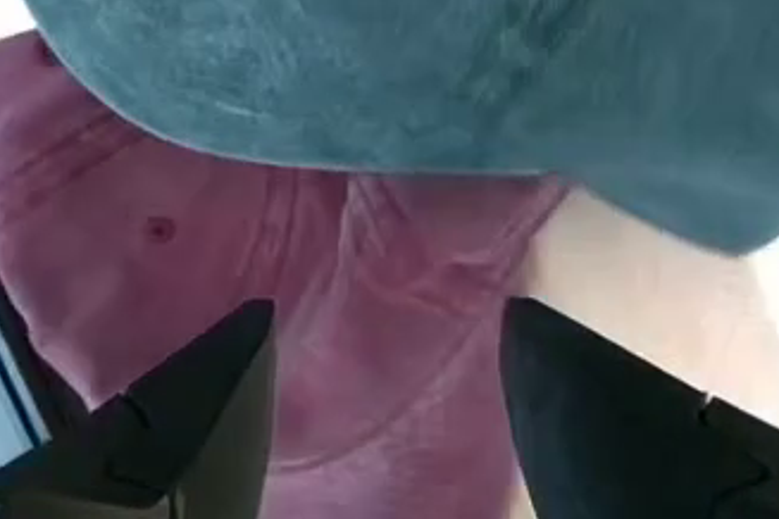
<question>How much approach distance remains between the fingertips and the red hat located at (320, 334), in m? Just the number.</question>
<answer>0.058</answer>
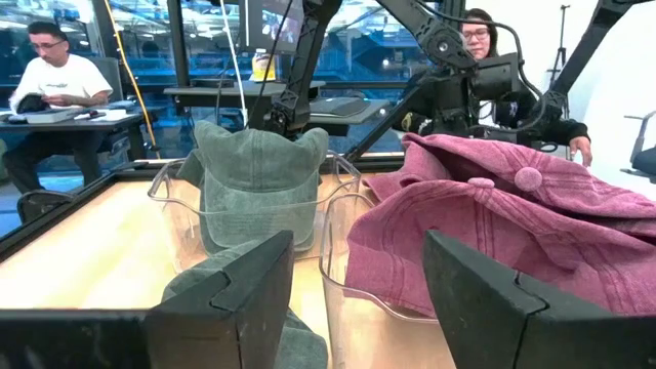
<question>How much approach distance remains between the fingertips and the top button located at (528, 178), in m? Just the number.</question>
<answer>0.128</answer>
